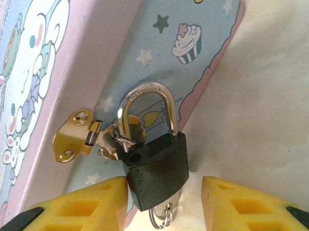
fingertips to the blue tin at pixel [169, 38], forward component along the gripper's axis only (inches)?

0.6 in

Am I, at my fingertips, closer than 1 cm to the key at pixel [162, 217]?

no

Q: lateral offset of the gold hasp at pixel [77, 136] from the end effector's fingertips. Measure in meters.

left by 0.034 m

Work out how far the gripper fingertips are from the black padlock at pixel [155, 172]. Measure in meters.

0.013 m

